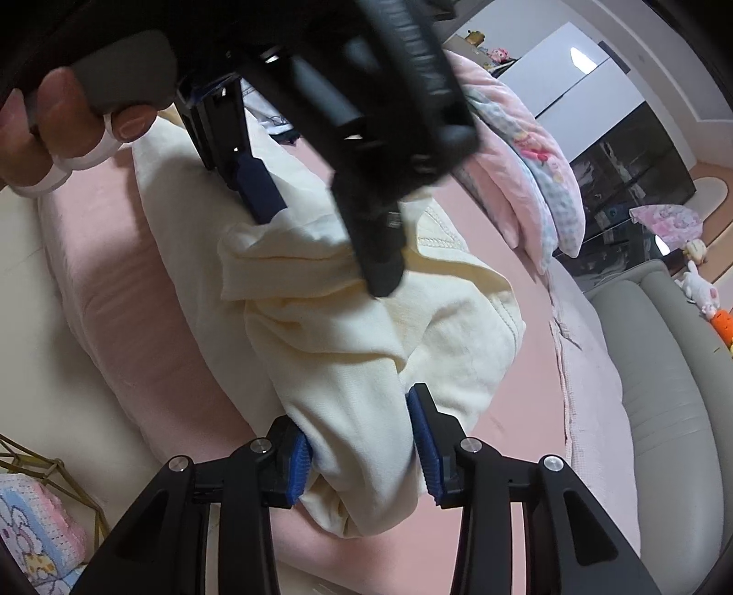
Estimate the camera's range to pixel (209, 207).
Maybe 12.5 cm.
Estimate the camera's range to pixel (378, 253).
Maybe 8.3 cm.
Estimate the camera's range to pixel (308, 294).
Maybe 9.8 cm.
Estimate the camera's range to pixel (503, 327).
Maybe 15.2 cm.
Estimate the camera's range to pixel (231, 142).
Maybe 9.6 cm.
